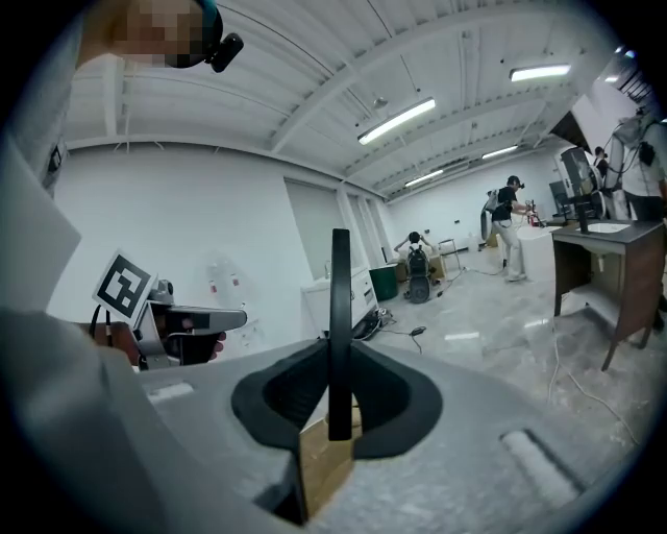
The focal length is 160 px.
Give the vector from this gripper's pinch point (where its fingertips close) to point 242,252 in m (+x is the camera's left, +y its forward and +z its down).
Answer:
(0.971, 1.396, -0.140)

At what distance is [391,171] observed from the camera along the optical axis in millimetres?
3957

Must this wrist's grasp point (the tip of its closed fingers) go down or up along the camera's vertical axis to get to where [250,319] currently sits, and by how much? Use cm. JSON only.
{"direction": "down", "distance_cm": 44.7}

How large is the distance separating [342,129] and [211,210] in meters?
2.187

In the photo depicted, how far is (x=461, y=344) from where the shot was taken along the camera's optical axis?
1.098 metres

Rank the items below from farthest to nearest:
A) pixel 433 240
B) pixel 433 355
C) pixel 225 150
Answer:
pixel 433 240, pixel 225 150, pixel 433 355

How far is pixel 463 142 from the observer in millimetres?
2781

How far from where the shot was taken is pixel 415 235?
8.494ft

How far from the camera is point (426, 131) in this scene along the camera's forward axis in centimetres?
221.2

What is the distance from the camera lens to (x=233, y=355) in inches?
43.15

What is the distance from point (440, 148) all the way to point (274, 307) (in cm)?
488.8

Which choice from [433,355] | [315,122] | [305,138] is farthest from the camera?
[305,138]

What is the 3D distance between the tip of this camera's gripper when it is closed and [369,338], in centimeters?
193.9

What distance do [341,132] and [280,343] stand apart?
122.47 inches

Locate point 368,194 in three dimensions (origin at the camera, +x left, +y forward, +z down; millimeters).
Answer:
(-982, 4600, -2053)

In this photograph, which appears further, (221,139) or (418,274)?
(418,274)

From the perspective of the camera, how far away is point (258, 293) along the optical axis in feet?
5.100

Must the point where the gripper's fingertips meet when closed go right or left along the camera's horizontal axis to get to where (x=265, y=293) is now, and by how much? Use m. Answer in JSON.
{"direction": "left", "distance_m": 0.765}

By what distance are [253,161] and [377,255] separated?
11.979 ft

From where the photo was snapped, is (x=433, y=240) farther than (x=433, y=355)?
Yes

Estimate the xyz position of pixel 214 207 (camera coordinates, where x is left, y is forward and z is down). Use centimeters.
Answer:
(125.3, 133.9, -55.6)

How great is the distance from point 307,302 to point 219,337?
1.881 metres

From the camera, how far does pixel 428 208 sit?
485.1 centimetres

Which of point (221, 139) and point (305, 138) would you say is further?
point (305, 138)

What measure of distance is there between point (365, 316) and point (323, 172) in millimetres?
2890

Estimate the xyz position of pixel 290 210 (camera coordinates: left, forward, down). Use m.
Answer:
(0.666, 2.174, -0.738)

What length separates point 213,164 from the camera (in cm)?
137.1
